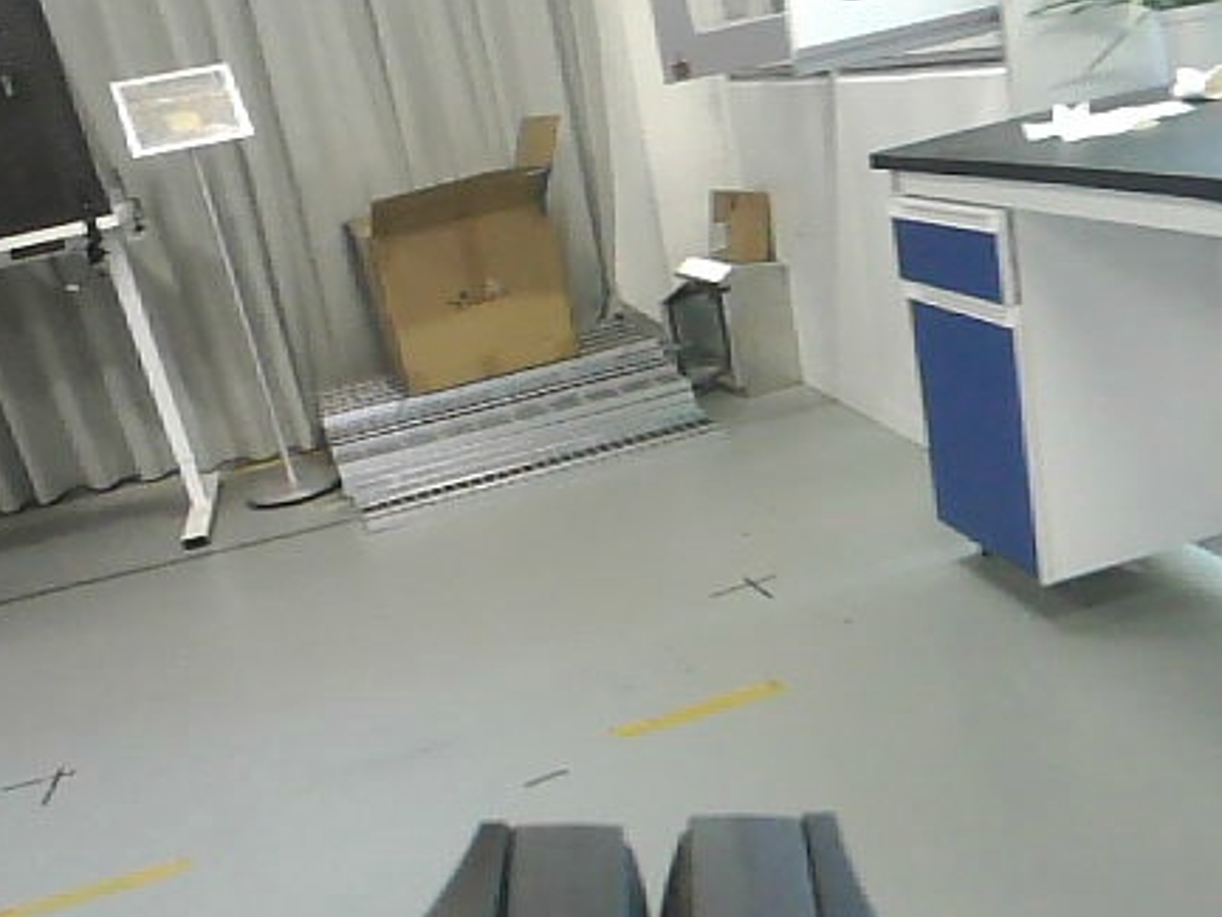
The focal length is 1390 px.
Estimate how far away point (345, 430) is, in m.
3.720
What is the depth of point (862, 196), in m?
3.244
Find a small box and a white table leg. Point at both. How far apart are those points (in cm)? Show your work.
Small box: at (464, 255), depth ≈ 370.4 cm
White table leg: at (198, 483), depth ≈ 381.0 cm
Difference across the image ≈ 95.2 cm
Depth difference = 381.0 - 370.4 = 10.6 cm
Distance = √(difference across the image² + depth difference²) = √(95.2² + 10.6²) = 95.8 cm
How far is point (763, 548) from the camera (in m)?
2.833
